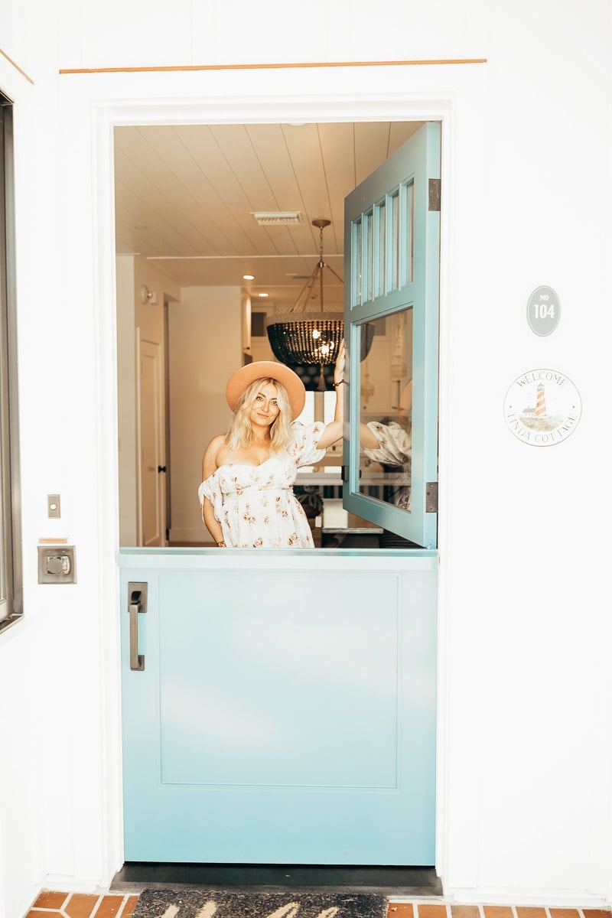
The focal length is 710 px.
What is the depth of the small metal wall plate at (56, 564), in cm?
202.9
